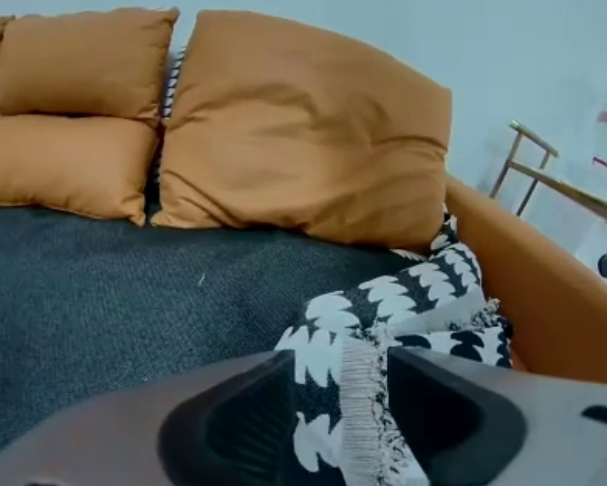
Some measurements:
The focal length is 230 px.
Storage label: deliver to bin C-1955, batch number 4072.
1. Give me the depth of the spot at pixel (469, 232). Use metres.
0.400 m
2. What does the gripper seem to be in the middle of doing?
Handling a throw on a sofa
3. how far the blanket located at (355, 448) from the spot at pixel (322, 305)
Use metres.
0.113 m
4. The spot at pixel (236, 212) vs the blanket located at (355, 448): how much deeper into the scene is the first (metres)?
0.197 m
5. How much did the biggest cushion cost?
The photo doesn't show a price, so I can't tell what it cost.
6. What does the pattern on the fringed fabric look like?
It has rows of jagged, scalloped shapes in contrasting black and white.
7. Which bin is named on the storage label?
C-1955
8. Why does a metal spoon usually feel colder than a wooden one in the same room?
Metal conducts heat away from your hand faster than wood does.
